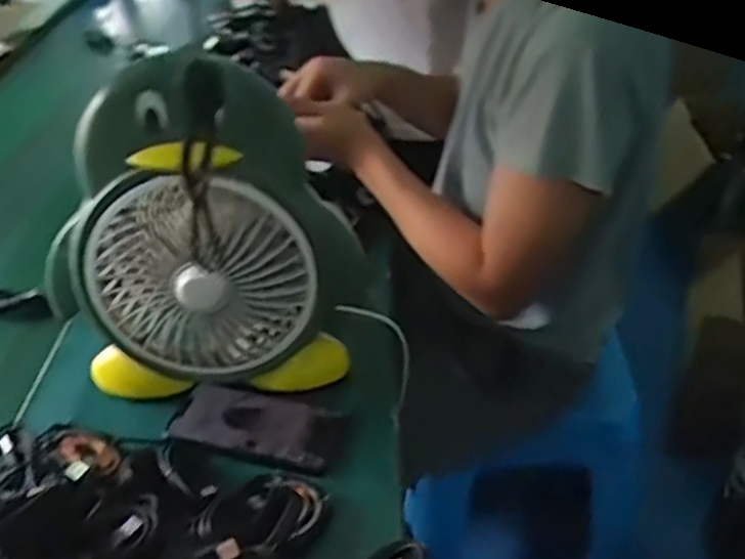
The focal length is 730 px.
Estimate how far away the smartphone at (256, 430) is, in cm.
63.1
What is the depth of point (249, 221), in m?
0.57
